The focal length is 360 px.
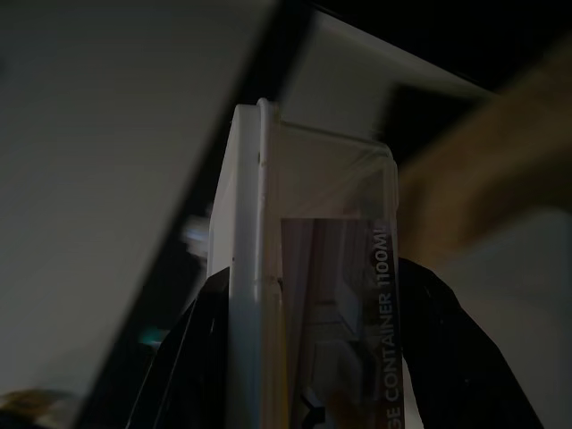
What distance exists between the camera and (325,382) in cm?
8.5

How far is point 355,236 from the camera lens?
9.4 cm

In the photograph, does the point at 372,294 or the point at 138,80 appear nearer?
the point at 372,294

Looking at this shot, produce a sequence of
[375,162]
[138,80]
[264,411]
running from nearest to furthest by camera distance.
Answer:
[264,411]
[375,162]
[138,80]

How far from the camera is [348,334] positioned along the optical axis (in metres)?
0.088

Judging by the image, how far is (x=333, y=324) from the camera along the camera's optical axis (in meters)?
0.088

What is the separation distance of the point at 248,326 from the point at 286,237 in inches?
0.91

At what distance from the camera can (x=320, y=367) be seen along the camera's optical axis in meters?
0.086

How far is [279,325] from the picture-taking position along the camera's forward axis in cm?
8.3

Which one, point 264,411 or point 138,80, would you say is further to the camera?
point 138,80

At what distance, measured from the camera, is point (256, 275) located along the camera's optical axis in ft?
0.274

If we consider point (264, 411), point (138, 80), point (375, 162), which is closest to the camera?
point (264, 411)

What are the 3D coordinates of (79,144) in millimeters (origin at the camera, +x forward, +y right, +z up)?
(801, -461, 147)

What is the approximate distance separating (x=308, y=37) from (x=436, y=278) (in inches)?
35.00

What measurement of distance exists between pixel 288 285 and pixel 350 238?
21 millimetres

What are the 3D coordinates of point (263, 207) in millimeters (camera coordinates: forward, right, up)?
(89, -6, 1)

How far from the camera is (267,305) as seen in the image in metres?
0.083

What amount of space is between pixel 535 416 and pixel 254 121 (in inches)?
3.46

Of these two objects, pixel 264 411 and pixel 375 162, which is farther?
pixel 375 162

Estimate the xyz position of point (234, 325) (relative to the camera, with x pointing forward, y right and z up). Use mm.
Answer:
(81, -12, -26)

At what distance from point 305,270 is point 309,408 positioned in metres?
0.031

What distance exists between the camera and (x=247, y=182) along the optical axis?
3.62 inches
